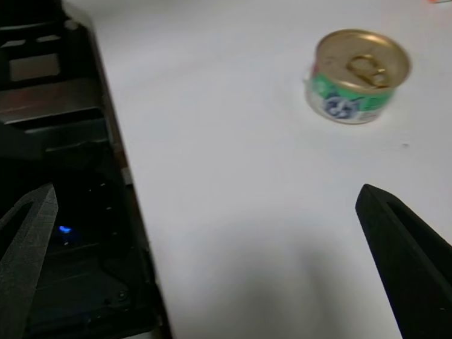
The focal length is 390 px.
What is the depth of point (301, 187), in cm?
27.0
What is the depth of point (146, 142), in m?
0.28
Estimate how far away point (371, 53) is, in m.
0.28
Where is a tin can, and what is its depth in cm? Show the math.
Pixel: (359, 70)
Edge pixels: (345, 123), (371, 32)
Size in the image = sqrt((371 - 345)^2 + (123 - 32)^2) = 95 px
Real size: about 6.7 cm
Depth = focal length * real size / size in the image = 390 * 6.7 / 95 = 27.5 cm
